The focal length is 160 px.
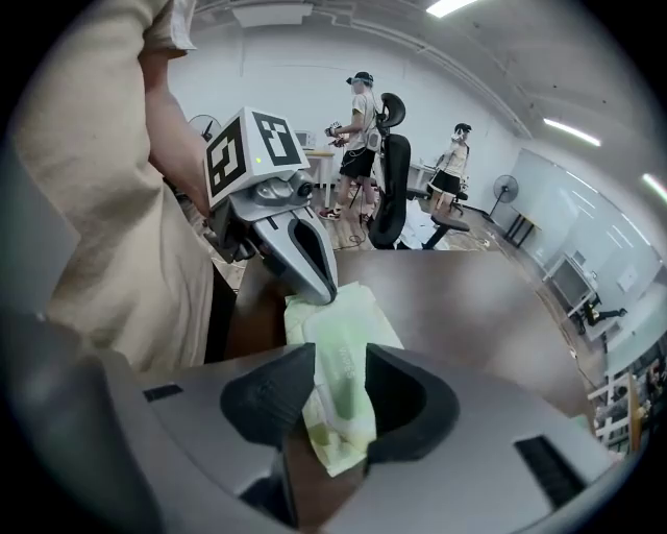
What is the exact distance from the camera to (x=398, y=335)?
20.7cm

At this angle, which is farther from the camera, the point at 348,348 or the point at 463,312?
the point at 463,312

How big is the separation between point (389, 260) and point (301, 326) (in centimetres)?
23.8

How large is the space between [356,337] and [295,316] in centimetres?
6.5

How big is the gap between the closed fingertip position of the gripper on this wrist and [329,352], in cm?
3.1

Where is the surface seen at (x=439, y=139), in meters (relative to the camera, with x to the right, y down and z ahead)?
(2.081, -2.645, 2.338)

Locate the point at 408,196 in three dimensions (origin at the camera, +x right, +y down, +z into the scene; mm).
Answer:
(596, -607, 1200)

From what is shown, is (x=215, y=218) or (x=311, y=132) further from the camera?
(x=311, y=132)

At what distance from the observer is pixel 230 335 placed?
0.175 m

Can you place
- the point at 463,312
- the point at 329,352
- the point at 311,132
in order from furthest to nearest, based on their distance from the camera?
the point at 311,132, the point at 463,312, the point at 329,352

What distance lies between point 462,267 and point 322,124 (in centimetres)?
300.9

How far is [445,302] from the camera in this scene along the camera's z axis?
25.5 cm

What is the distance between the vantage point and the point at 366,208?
2380mm

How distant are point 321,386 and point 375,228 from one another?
3.292 feet

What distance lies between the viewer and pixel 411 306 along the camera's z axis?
0.244 meters

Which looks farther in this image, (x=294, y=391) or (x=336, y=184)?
(x=336, y=184)

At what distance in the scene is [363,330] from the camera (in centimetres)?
14.7

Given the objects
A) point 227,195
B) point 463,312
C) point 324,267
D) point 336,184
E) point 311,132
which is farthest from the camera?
point 336,184

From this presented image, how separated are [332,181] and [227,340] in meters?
3.073

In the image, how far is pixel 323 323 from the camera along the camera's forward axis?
14.9 centimetres

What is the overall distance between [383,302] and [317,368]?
15.7 centimetres

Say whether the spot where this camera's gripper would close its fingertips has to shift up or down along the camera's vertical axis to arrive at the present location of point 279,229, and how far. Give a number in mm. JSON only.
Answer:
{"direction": "up", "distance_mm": 87}

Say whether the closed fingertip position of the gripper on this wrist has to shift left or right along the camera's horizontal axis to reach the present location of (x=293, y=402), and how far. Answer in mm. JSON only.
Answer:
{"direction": "left", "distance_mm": 19}

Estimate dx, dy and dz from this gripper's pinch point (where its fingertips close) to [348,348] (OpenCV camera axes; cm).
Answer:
(1.7, 2.0, 2.6)

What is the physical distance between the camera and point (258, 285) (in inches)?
9.36

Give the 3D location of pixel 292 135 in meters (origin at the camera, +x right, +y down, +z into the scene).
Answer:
(-0.049, -0.142, 0.135)

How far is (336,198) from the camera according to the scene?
249.0 centimetres
